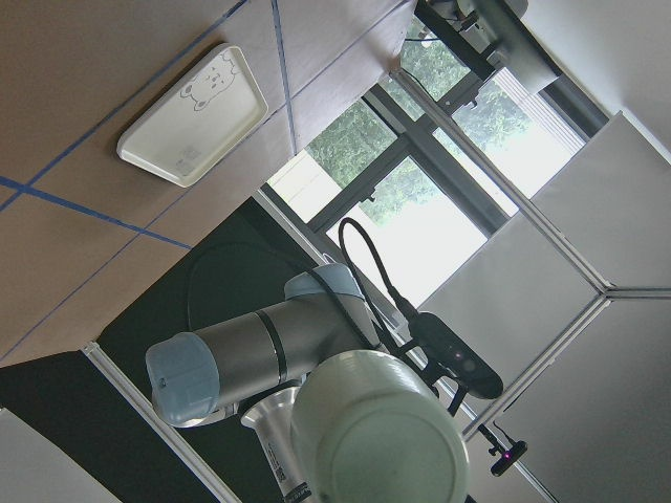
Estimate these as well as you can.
deeper object, the surface at 240,18 vs the surface at 133,249 ... the surface at 133,249
real distance the surface at 612,218 to the surface at 589,112 ... 638 millimeters
the surface at 612,218 depth value ... 2558 millimeters
sensor-to-surface at 320,291 distance ... 602 millimeters
deeper object, the surface at 124,126 vs the surface at 589,112 ... the surface at 589,112
the surface at 590,144 depth value ... 2586 millimeters
